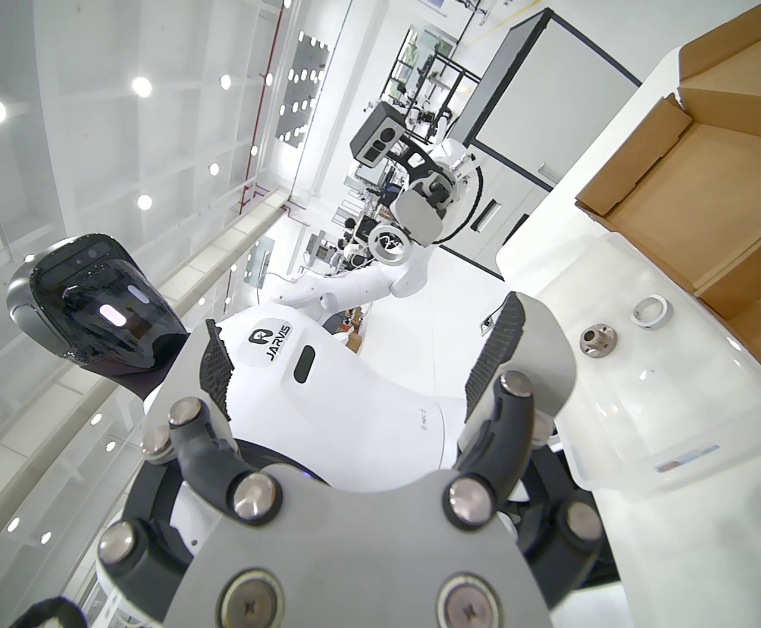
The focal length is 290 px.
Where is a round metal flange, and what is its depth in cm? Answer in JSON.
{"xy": [598, 339], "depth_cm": 41.8}
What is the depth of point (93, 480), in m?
3.830
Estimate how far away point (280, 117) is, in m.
5.472
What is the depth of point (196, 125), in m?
4.203
